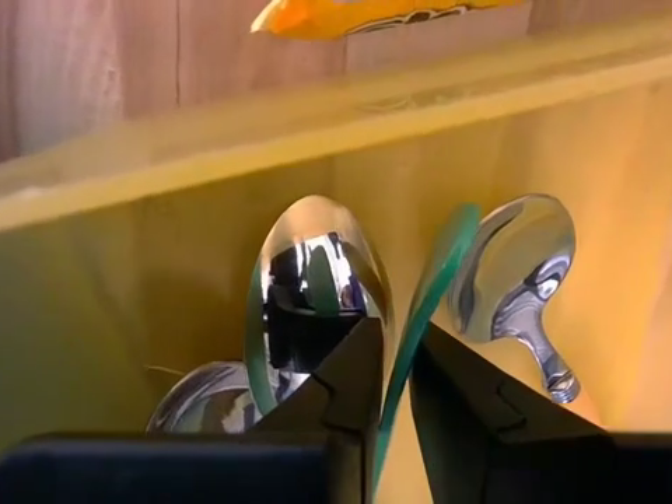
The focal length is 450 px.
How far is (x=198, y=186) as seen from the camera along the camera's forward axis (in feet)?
0.314

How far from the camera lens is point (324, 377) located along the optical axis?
0.239ft

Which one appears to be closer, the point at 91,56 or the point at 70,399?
the point at 91,56

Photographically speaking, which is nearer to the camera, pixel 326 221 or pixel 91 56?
pixel 91 56

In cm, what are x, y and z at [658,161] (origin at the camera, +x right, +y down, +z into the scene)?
(9.8, -2.7, 13.3)

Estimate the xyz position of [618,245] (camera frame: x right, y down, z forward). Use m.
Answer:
(0.092, -0.002, 0.143)

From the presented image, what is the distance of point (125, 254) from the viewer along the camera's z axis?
0.316ft

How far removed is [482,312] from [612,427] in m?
0.116

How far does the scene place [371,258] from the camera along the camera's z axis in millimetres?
113

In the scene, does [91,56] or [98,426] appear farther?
[98,426]

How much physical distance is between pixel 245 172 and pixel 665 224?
0.138 metres

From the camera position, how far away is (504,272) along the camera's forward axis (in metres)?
0.129

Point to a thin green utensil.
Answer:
[441,273]

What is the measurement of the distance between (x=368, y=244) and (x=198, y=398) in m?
0.056

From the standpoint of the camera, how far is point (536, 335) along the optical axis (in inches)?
5.72

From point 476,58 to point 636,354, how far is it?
0.466 feet

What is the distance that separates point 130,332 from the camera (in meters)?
0.104

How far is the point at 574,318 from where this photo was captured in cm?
15.2
